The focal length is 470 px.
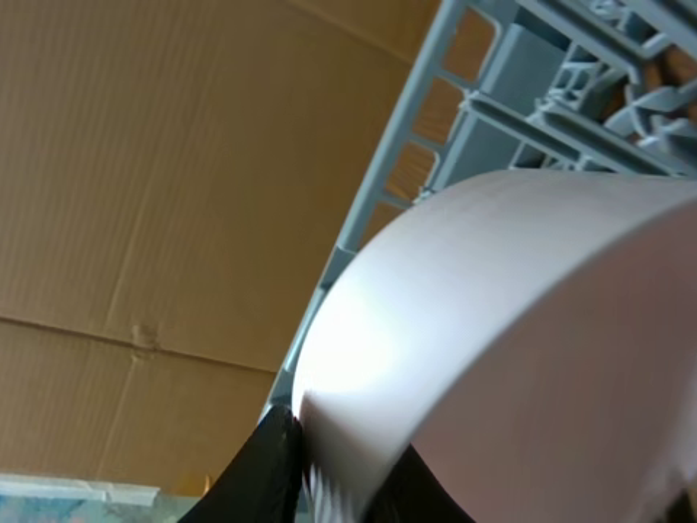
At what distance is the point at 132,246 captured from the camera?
46.2 centimetres

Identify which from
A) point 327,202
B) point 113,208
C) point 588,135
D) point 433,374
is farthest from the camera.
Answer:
point 327,202

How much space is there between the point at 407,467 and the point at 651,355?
111 millimetres

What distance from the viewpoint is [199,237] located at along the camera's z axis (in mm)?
480

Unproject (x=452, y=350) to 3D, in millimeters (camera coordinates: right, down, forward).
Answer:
(15, 13, 70)

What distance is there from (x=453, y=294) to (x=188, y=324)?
48.3cm

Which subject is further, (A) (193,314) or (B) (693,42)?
(A) (193,314)

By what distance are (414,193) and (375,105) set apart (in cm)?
21.2

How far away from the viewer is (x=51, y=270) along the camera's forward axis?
1.465ft

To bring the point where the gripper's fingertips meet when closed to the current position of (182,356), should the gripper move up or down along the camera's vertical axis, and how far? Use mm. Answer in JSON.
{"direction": "down", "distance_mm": 75}

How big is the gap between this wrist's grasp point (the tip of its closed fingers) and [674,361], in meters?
0.115

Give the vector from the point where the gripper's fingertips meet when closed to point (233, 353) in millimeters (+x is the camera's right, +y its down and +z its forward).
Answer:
(-130, 74, 452)

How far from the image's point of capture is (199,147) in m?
0.444

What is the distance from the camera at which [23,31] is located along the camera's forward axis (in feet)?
1.198

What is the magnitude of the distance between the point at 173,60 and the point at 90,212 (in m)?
0.163

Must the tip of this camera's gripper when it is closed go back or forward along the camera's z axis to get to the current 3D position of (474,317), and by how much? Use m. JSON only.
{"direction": "back", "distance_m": 0.024}

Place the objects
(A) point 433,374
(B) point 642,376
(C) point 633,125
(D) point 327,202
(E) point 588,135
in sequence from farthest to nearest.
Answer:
(D) point 327,202, (C) point 633,125, (E) point 588,135, (B) point 642,376, (A) point 433,374

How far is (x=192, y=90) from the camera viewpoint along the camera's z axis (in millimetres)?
422

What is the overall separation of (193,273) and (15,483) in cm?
33.8

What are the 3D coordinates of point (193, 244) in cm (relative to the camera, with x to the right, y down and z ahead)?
(-16.1, -1.7, 48.0)

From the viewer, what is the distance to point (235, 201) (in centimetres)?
47.6

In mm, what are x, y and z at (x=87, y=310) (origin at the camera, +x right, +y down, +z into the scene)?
(-271, 51, 473)

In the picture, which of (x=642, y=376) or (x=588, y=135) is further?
(x=588, y=135)

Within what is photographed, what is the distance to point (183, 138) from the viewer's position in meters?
0.436

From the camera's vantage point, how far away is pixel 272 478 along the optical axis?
2.58 inches

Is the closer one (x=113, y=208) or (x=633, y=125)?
(x=633, y=125)

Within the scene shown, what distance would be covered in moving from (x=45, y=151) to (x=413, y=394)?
452mm
